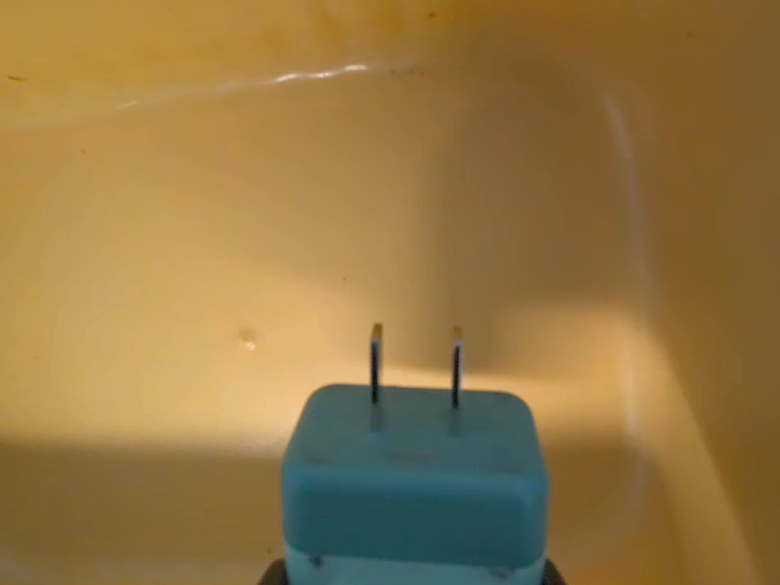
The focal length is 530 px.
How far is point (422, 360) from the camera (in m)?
0.146
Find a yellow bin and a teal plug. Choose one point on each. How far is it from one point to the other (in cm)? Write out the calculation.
Yellow bin: at (71, 139), depth ~ 14.9 cm
Teal plug: at (414, 471), depth ~ 7.5 cm
Difference across the image ~ 11.4 cm
Depth difference = 14.9 - 7.5 = 7.4 cm
Total distance = sqrt(difference across the image**2 + depth difference**2) = sqrt(11.4**2 + 7.4**2) = 13.6 cm
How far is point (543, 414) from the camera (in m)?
0.144
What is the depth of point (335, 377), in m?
0.149
